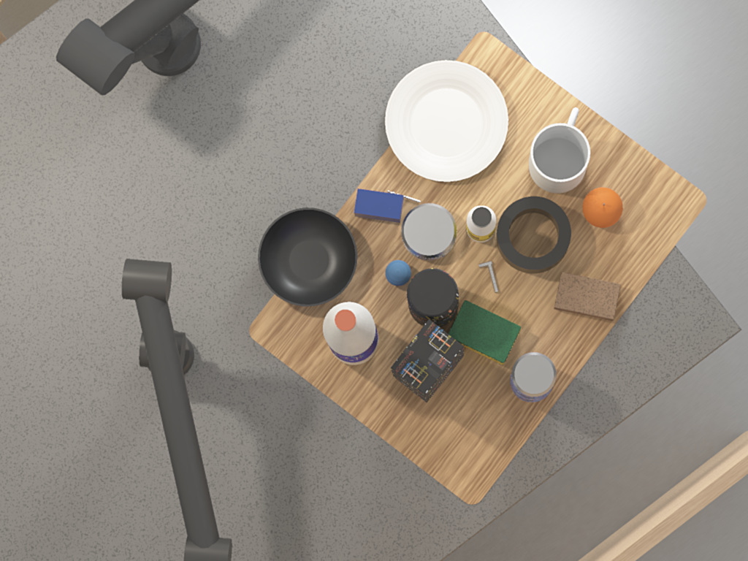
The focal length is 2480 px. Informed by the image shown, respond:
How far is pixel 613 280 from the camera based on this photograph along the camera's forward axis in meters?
3.80

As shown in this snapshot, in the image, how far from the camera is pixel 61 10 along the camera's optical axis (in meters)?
3.88

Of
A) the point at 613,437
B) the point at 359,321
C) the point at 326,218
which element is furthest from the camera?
the point at 613,437

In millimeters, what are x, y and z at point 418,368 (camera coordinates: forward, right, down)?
(3628, 66, 129)

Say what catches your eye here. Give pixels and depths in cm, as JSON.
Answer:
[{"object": "block", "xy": [378, 205], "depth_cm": 378.6}, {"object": "bowl", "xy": [307, 256], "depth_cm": 381.5}]

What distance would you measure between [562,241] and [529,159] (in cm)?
14.4

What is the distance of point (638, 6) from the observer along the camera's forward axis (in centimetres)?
469.2

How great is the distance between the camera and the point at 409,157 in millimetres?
3817

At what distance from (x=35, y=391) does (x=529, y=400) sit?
760mm

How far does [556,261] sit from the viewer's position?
12.327 feet

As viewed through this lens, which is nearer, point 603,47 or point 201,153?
point 201,153

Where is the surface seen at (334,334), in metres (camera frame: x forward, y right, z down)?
(3.582, -0.058, 0.078)

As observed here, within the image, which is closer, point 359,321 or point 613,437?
point 359,321

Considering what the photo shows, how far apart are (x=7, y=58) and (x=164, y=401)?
2.332 ft

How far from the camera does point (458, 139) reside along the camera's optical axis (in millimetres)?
3829

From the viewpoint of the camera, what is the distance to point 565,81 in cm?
467.9

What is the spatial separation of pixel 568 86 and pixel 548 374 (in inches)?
44.85

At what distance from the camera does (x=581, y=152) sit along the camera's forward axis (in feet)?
12.54
